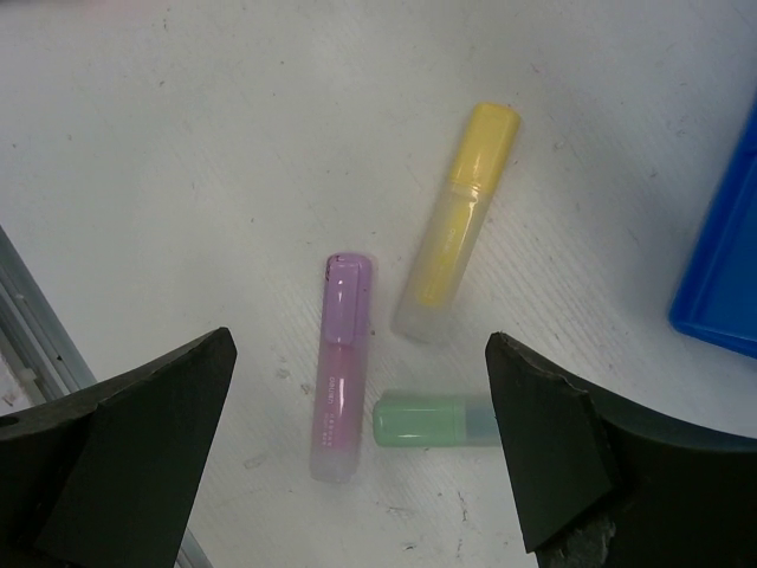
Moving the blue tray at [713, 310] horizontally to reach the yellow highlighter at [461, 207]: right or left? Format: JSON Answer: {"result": "left"}
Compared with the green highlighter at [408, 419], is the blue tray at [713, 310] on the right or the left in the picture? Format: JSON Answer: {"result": "right"}
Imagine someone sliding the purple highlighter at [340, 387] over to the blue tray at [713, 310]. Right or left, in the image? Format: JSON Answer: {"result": "right"}
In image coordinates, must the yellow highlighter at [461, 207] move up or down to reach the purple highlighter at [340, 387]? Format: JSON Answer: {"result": "down"}
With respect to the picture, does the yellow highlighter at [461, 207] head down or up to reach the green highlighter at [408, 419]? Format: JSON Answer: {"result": "down"}
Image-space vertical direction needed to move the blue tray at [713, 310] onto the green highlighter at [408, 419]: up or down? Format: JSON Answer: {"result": "down"}
